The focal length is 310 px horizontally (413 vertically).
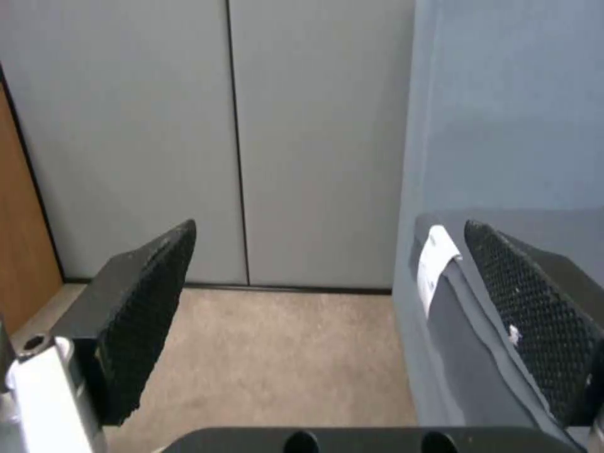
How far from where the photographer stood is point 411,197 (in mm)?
609

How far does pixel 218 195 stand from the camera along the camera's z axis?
0.828 metres

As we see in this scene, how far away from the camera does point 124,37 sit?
2.289 ft

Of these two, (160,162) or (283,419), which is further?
(160,162)

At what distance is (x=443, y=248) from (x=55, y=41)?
2.930ft

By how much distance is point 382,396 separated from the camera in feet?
2.086

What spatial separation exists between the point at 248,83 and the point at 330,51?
0.197 m

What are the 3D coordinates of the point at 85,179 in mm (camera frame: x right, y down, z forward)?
(-592, -89, 833)

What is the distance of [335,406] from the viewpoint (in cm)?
61.9

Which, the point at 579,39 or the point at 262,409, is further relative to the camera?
the point at 262,409

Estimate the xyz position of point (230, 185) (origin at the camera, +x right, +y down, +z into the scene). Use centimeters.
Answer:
(-19.0, -7.5, 81.5)

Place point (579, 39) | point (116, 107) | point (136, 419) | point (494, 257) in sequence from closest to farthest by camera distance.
point (494, 257)
point (579, 39)
point (136, 419)
point (116, 107)

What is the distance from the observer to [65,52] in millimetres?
719

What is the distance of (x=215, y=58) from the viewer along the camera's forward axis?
701 mm

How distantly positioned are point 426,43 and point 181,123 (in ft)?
1.867

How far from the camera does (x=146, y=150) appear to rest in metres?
0.793

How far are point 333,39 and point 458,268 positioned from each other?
0.470 metres

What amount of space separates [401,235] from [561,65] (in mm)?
352

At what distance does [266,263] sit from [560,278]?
2.730 ft

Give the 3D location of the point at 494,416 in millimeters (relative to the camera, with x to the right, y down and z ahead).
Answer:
(163, 122, 255)

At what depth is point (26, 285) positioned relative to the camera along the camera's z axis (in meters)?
0.806

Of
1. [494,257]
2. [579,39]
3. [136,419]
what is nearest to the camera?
[494,257]
